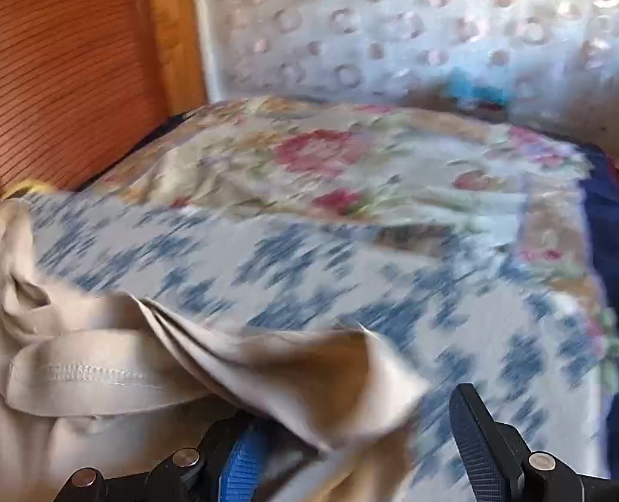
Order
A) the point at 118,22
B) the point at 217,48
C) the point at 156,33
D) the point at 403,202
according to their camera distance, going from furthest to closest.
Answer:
the point at 217,48 → the point at 156,33 → the point at 118,22 → the point at 403,202

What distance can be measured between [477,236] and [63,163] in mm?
1129

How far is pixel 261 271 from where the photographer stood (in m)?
0.23

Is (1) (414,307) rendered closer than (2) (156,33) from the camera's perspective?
Yes

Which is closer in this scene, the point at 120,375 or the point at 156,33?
the point at 120,375

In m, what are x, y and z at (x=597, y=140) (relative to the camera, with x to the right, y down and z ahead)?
(1.420, -0.621, 1.391)

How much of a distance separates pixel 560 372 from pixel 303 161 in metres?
0.88

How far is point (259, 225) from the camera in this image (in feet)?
0.88

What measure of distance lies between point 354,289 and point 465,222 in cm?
55.6

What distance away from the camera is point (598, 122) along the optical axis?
1336mm

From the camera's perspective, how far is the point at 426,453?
5.17 inches

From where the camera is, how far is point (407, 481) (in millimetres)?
122

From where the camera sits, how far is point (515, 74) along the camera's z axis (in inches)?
56.31

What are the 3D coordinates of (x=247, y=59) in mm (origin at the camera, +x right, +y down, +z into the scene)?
(-400, -1147, 1976)

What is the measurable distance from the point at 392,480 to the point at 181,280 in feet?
0.58

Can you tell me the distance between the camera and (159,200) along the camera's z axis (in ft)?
2.79

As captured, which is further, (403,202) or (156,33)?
(156,33)

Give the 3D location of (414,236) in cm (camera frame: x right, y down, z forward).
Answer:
(15.6, -2.4, 53.3)

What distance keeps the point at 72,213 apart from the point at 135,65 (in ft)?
3.33

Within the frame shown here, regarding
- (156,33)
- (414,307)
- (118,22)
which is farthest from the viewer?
(156,33)

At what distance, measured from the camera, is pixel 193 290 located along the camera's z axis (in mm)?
225

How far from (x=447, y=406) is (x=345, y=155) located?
881mm

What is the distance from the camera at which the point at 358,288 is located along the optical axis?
0.684ft
